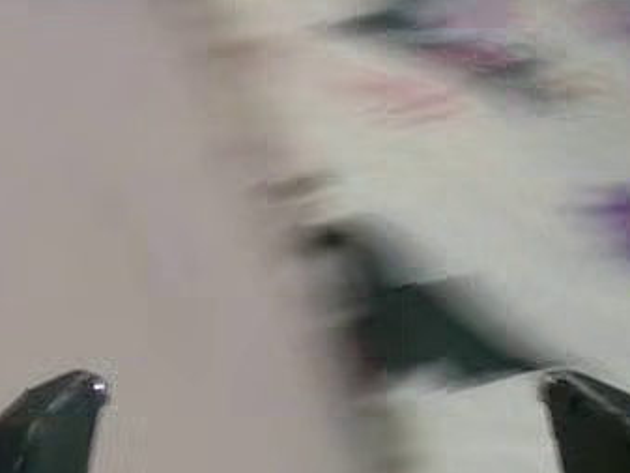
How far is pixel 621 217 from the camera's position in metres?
0.567

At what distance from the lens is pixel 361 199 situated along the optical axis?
19.72 inches

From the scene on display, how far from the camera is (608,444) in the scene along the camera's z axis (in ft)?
0.316

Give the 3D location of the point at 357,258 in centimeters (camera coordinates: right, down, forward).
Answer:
(2.5, 1.4, 46.6)

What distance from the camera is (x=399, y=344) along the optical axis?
15.88 inches

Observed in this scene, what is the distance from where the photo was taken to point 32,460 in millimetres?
81

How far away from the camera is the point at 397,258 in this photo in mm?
459

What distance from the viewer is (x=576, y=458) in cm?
10.5

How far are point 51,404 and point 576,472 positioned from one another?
0.231ft

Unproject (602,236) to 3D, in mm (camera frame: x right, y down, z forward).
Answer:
(198, 0, 538)

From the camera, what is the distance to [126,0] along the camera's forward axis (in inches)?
32.51

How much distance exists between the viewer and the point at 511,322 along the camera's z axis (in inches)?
17.06

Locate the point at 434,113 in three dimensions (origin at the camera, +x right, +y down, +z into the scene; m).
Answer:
(0.096, -0.100, 0.633)
